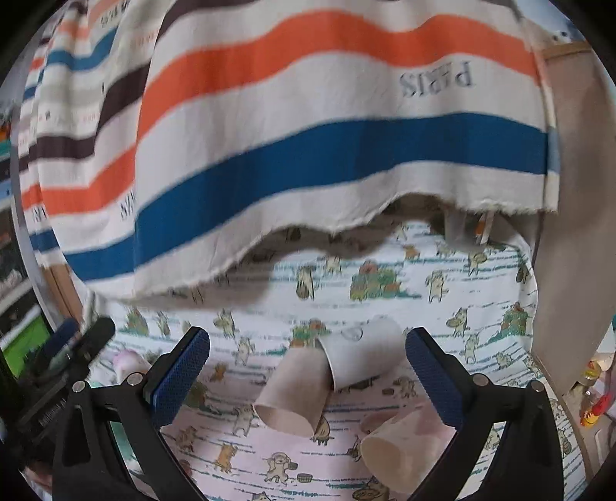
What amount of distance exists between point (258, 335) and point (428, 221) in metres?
0.366

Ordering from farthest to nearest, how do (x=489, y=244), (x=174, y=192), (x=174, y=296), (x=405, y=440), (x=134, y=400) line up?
(x=174, y=296)
(x=489, y=244)
(x=174, y=192)
(x=405, y=440)
(x=134, y=400)

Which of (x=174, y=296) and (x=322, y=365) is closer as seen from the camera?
(x=322, y=365)

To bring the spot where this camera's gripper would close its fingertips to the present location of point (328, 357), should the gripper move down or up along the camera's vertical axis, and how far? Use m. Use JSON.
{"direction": "down", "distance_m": 0.079}

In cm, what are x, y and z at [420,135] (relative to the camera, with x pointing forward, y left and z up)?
(26.6, -15.5, 17.0)

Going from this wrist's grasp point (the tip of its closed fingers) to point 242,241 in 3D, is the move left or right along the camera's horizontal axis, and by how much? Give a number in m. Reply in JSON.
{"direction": "left", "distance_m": 0.077}

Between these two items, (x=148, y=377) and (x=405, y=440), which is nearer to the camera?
(x=148, y=377)

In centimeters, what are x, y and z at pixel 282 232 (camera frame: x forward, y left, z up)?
(42.4, 4.5, 4.9)

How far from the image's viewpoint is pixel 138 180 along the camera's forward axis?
0.217 meters

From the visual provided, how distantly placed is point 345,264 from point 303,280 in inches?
2.60

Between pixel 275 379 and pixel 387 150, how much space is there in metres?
0.305

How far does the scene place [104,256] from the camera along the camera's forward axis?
323 mm

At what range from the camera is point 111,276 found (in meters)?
0.320

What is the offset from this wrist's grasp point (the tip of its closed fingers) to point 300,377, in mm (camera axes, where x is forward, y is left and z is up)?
(122, 10, -100)

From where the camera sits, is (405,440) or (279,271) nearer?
(405,440)

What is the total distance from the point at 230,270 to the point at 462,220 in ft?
1.169

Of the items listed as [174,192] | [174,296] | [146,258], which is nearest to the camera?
[174,192]

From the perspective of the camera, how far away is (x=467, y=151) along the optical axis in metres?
0.207

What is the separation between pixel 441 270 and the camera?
31.3cm

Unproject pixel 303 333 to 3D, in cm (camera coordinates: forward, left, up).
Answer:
(37.8, 0.8, -12.1)

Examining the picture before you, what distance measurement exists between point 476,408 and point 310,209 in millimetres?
239

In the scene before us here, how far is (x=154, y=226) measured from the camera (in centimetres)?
22.6

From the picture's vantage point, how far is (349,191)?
22.7 cm

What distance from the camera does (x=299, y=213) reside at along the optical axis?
10.93 inches

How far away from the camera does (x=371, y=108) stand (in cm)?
20.9

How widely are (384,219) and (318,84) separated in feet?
0.908

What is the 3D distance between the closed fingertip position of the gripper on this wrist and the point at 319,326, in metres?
0.252
